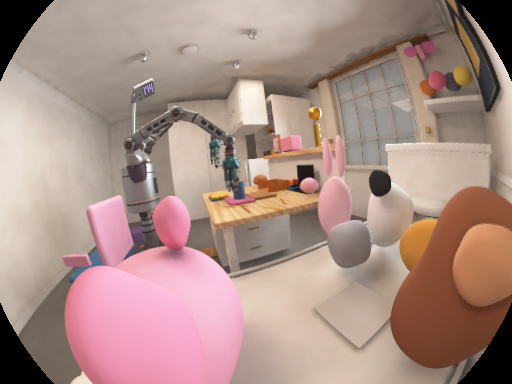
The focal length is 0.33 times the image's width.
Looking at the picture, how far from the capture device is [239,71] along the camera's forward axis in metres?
2.29

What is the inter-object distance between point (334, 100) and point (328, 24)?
151.5 centimetres

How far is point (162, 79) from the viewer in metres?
2.00

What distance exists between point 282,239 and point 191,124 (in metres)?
2.80

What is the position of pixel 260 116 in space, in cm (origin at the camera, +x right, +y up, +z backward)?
(7.6, 127.5, -264.2)

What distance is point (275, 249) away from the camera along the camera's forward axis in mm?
1692

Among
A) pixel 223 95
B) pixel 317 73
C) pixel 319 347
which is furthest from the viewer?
pixel 223 95

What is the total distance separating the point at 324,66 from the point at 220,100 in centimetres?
221.1

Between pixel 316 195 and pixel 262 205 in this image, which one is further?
pixel 316 195

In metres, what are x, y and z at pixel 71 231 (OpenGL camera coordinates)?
(-2.777, -0.595, -1.363)

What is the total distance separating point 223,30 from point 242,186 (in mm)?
1803

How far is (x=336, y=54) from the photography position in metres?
1.71

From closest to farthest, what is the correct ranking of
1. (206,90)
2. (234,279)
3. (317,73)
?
1. (234,279)
2. (317,73)
3. (206,90)

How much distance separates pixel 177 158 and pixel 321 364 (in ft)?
11.41

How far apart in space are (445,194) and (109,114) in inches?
212.14

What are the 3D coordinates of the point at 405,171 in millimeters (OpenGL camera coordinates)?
(1396, 191, -1122)

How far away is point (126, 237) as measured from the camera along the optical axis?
0.94 meters

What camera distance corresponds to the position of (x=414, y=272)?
20.0 centimetres

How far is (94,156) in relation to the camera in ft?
7.44

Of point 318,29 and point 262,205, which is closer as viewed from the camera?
point 262,205

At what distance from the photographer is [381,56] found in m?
1.34

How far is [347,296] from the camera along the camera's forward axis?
0.49m

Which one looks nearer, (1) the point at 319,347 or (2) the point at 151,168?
(1) the point at 319,347
